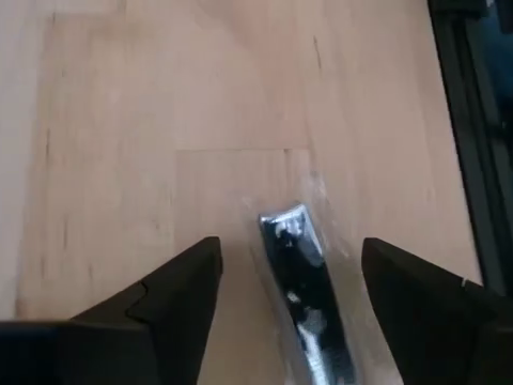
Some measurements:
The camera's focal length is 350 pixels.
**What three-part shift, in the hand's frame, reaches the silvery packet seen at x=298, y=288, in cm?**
0.0 cm right, then 0.2 cm down, then 1.4 cm back

